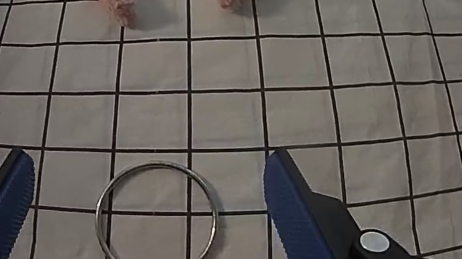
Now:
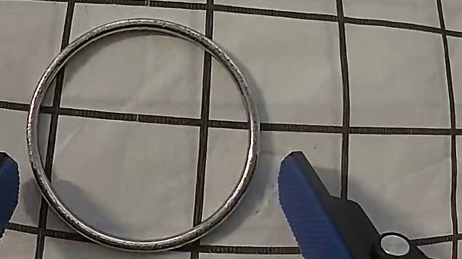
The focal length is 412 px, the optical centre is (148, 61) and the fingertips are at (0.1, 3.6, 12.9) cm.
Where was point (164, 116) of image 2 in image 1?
[167, 211]
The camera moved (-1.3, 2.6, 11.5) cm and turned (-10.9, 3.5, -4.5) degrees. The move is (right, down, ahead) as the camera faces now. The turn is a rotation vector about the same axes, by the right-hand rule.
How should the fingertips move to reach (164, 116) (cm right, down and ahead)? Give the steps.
Match in image 1: (167, 211)
Lens distortion: small
With the camera's turn undone = (167, 211) rotated by (10.9, -3.5, 4.5) degrees = (133, 127)
Parallax in x = 133 - 164 = -31 px
Pixels from centre = 133 - 148 = -15 px
Depth = (focal length * move right - pixels from centre * move ahead) / parallax = (412 * (-1.3) - (-15) * 11.5) / (-31) = (-535.6 - (-172.5)) / (-31) = -363.1 / (-31) = 11.7 cm
Right of the camera = (x - centre x) * depth / focal length = (164 - 148) * 11.7 / 412 = 0.5 cm
Down from the camera = (y - centre y) * depth / focal length = (116 - 61) * 11.7 / 412 = 1.6 cm
Offset = (right, down, depth) - fingertips = (0.5, 1.6, 11.7) - (0.1, 3.6, 12.9) = (0.4, -2.0, -1.2) cm
Would closing now pinch that exact spot? no
